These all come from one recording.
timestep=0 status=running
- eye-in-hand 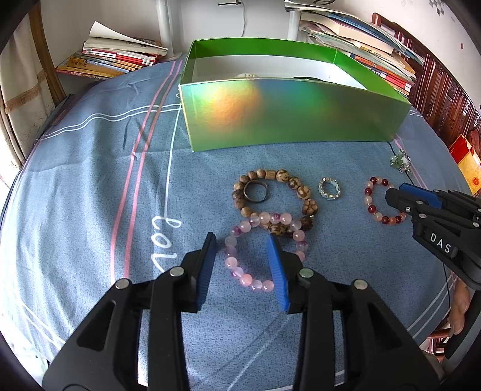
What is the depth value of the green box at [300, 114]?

The camera is 6.0 inches from the green box at [300, 114].

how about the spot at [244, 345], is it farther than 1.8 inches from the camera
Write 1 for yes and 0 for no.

1

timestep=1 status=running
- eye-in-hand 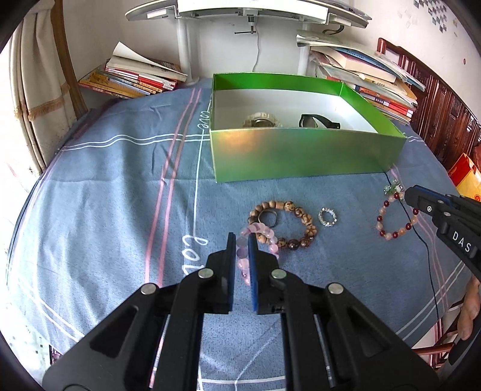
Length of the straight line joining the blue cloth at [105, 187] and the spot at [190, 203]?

Roughly 5.5 inches in a straight line.

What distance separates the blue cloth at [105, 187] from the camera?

It's about 8.4 inches away.

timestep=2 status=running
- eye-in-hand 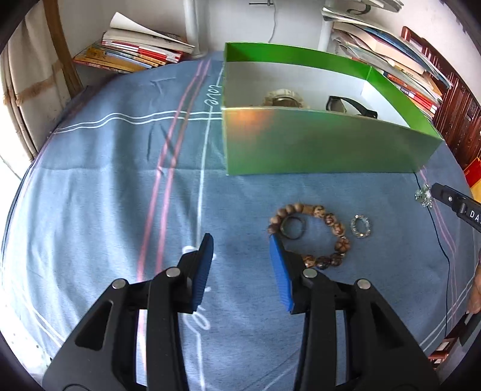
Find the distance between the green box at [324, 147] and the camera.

About 5.5 inches from the camera.

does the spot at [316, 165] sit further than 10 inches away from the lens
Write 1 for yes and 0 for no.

0

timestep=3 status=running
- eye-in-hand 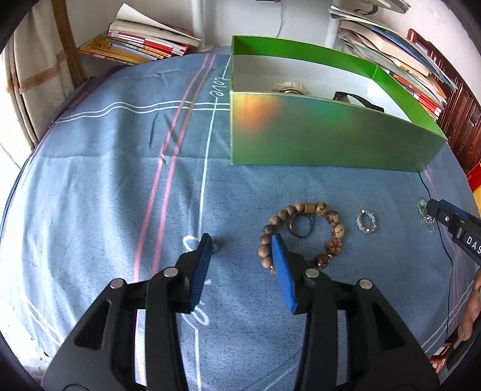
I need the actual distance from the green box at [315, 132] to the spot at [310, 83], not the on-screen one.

Estimated: 7.9 inches.

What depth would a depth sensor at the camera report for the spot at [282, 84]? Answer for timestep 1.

Approximately 12.2 inches.

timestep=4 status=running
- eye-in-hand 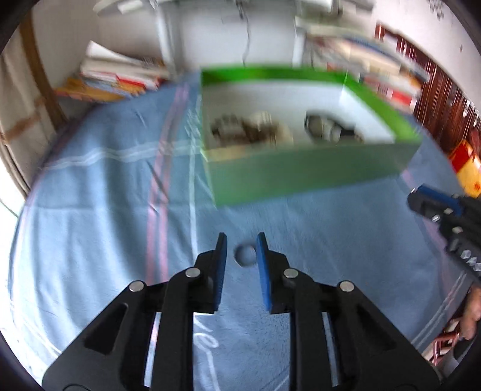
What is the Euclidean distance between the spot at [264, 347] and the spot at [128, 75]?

Looks like 19.9 inches.

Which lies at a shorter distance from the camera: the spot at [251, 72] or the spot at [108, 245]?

The spot at [108, 245] is nearer.

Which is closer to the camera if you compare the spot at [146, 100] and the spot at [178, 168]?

The spot at [178, 168] sits closer.

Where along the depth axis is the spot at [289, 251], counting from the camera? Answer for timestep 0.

I'd estimate 5.0 inches.

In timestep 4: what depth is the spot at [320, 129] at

9.2 inches.

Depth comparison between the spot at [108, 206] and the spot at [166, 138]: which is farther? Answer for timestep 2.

The spot at [166, 138] is farther.

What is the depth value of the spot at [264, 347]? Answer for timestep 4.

It's about 4.3 inches away.

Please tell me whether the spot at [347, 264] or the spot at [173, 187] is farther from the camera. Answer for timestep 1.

The spot at [173, 187] is more distant.

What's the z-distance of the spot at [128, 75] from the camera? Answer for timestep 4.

I'd estimate 11.7 inches.

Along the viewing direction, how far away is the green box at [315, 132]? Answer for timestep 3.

5.1 inches, roughly.

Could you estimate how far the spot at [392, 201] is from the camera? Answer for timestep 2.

Close to 6.2 inches.

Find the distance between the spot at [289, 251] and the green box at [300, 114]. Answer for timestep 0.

Approximately 4.6 inches.

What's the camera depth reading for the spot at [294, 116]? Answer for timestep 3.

Maybe 4.6 inches.

